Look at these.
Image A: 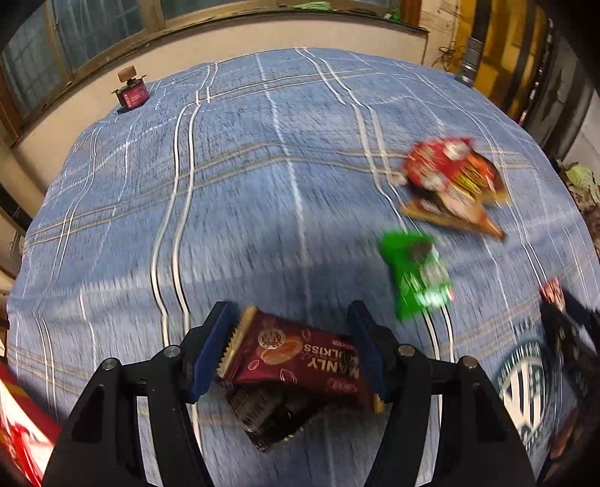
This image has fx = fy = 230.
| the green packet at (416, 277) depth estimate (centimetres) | 11.6 |
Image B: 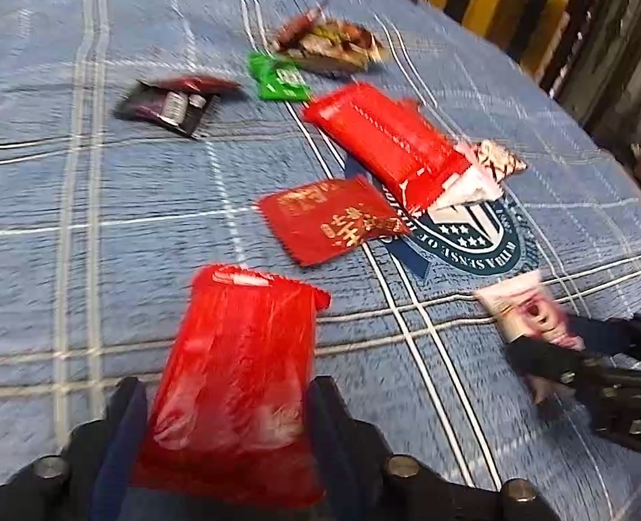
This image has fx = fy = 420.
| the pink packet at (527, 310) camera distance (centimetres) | 20.7 |
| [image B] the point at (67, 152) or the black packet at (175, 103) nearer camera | point at (67, 152) |
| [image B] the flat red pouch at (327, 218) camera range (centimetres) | 21.6 |
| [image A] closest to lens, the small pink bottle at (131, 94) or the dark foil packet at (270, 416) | dark foil packet |
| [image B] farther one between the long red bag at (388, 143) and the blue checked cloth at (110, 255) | long red bag |
